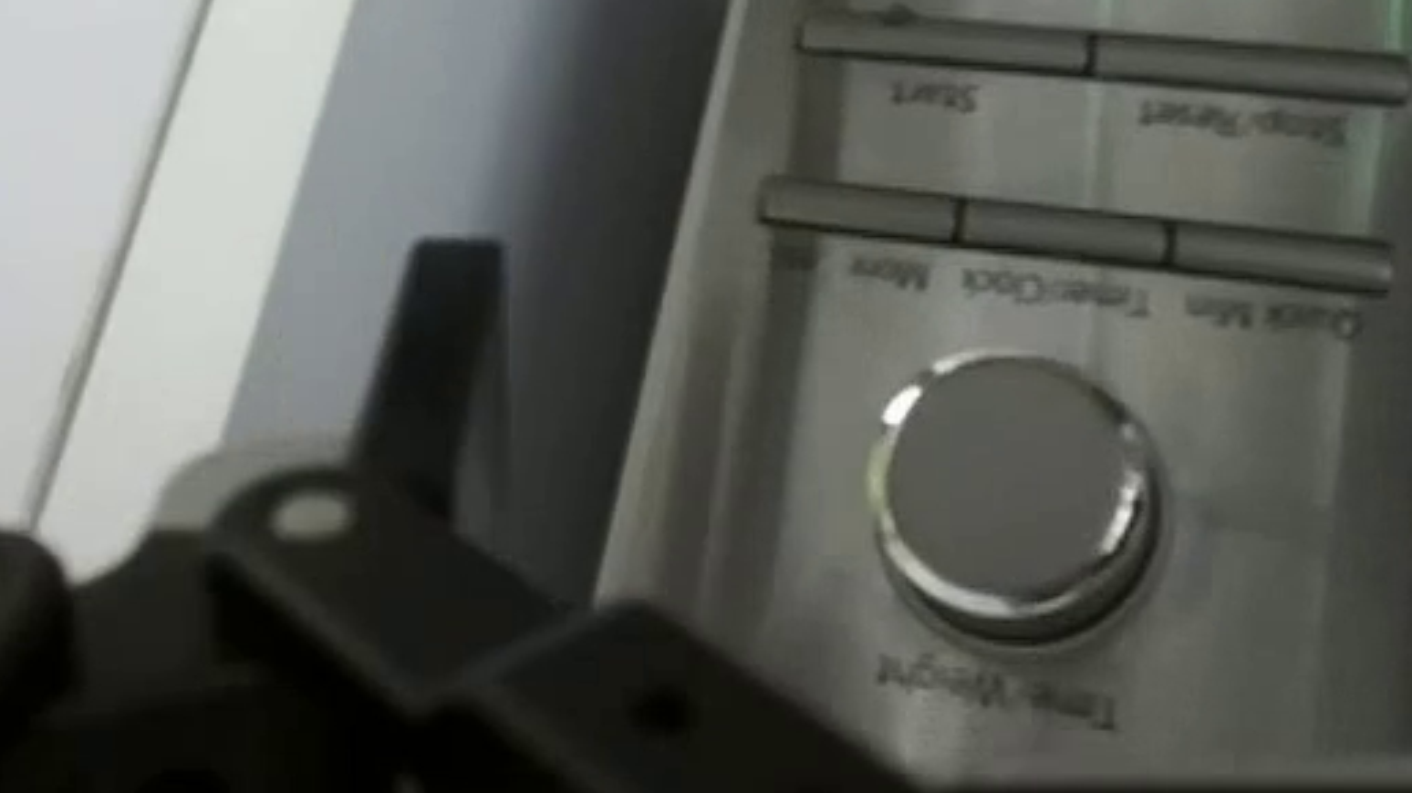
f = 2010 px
1. Does the round knob located at (x=1013, y=490) surpass 1.8 centimeters in width?
yes
2. Estimate how far from the lens the control strip located at (x=1052, y=146) is. Tell me briefly.
Looks like 23.0 centimeters.
3. Checking: how far is the round knob located at (x=1013, y=490) from the control strip located at (x=1052, y=146)? Tell me briefly.
approx 4.6 centimeters
